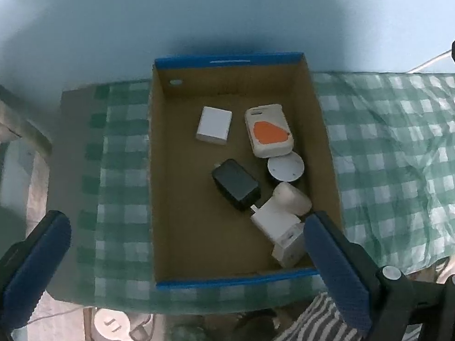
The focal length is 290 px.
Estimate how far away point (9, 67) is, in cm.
46.4
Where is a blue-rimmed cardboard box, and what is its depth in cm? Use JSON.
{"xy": [236, 62], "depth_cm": 41.6}
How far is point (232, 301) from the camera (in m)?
0.36
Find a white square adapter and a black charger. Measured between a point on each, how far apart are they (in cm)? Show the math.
White square adapter: pixel (214, 125), depth ≈ 45.0 cm
Black charger: pixel (236, 184), depth ≈ 38.4 cm
Offset across the image ≈ 8.5 cm
Depth offset = 45.0 - 38.4 = 6.6 cm
Total distance = sqrt(offset across the image^2 + depth offset^2) = sqrt(8.5^2 + 6.6^2) = 10.8 cm
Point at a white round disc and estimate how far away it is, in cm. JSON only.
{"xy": [285, 168], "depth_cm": 40.4}
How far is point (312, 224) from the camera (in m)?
0.10
